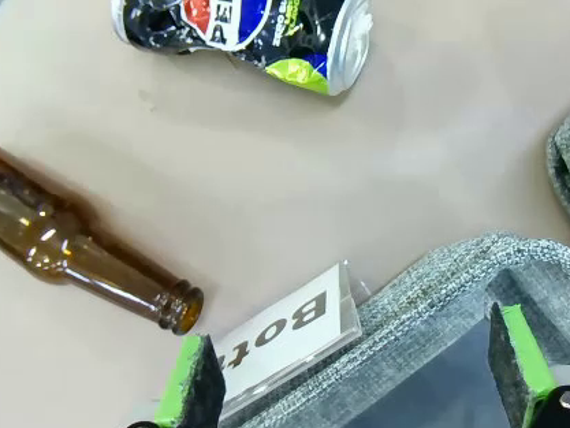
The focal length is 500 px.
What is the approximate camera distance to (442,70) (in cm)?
24.5

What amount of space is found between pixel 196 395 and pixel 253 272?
144mm

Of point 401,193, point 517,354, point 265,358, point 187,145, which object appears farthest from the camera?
point 187,145

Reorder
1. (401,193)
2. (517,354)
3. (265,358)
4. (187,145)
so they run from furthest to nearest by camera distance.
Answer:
(187,145) → (401,193) → (265,358) → (517,354)

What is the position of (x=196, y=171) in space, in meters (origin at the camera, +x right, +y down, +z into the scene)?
(-0.050, -0.023, 0.274)

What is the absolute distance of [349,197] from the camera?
0.25 m

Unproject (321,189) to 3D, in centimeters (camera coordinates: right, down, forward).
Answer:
(1.9, -1.3, 25.6)

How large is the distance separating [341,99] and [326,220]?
6.5 centimetres

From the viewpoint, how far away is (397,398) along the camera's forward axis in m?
0.24

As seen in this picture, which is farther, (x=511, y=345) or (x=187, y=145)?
(x=187, y=145)

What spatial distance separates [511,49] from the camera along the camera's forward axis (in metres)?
0.24

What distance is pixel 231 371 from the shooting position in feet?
0.68

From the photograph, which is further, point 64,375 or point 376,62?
point 64,375

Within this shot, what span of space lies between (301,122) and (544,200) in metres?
0.13

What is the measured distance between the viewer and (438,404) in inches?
9.07

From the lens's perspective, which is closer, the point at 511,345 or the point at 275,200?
the point at 511,345

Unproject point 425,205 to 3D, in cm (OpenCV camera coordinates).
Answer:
(7.1, -0.4, 24.2)

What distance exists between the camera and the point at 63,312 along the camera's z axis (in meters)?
0.29

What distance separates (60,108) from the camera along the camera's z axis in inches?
11.94

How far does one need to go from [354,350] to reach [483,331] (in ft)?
0.30

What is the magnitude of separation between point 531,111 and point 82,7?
0.969 feet

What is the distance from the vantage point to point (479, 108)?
239 mm

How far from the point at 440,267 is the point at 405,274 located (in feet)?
0.13
